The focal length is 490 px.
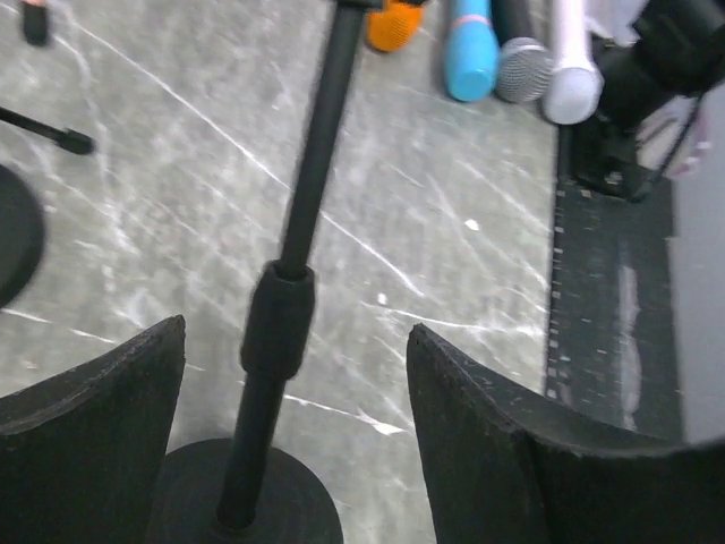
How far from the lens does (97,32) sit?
351 millimetres

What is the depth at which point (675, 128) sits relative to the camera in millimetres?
524

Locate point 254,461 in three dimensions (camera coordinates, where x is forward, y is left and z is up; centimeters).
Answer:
(19.7, 4.5, -7.8)

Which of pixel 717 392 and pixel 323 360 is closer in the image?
pixel 323 360

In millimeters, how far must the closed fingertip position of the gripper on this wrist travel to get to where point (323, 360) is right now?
176

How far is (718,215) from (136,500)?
1.871 ft

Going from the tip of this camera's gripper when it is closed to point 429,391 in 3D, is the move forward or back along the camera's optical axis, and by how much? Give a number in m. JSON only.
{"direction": "back", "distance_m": 0.029}

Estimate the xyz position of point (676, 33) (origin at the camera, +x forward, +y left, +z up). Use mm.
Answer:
(393, -237, 181)

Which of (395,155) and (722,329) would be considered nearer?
(395,155)

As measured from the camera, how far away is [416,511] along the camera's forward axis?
0.305m

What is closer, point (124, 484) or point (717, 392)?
point (124, 484)

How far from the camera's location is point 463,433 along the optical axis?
0.093 meters

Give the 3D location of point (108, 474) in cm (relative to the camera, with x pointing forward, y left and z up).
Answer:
(8.8, 4.8, -3.9)

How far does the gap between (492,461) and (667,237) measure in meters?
0.469

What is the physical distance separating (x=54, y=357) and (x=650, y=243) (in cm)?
47.9

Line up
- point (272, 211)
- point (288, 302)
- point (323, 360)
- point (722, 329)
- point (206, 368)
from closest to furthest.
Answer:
point (288, 302), point (206, 368), point (323, 360), point (272, 211), point (722, 329)

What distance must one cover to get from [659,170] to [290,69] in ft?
1.190

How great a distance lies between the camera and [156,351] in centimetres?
11.5

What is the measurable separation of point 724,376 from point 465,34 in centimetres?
35.8

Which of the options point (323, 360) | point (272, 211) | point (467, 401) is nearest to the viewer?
point (467, 401)

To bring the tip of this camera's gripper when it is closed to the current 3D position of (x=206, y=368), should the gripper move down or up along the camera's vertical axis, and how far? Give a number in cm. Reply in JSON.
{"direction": "down", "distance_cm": 4.1}

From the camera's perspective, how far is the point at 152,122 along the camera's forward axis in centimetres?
33.9

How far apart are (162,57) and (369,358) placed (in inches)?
10.84

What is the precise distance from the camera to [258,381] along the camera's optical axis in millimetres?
179

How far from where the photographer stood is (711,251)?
1.576 ft

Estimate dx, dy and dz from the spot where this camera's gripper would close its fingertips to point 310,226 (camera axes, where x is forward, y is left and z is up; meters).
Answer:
(0.017, -0.003, 0.034)

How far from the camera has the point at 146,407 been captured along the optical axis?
10.8 centimetres
